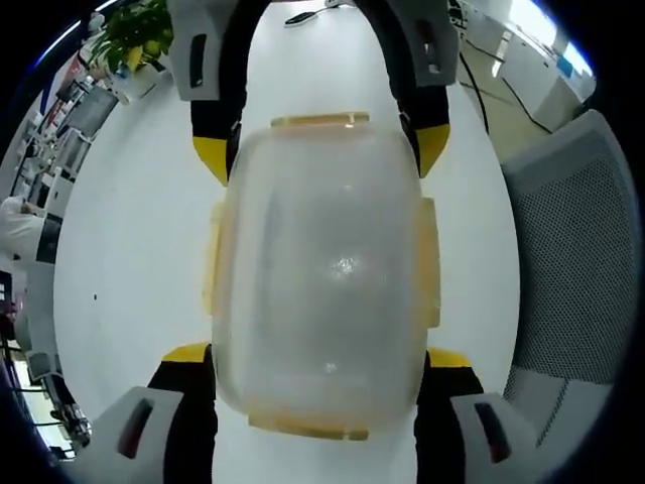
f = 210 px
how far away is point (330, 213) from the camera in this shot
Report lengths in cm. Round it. 13 centimeters.
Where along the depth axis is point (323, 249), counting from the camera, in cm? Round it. 12 centimeters.
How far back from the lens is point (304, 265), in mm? 120 millimeters.
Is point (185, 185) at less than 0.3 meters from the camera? Yes.
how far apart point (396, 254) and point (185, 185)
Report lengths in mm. 237 millimeters.
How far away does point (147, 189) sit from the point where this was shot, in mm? 226 millimeters.
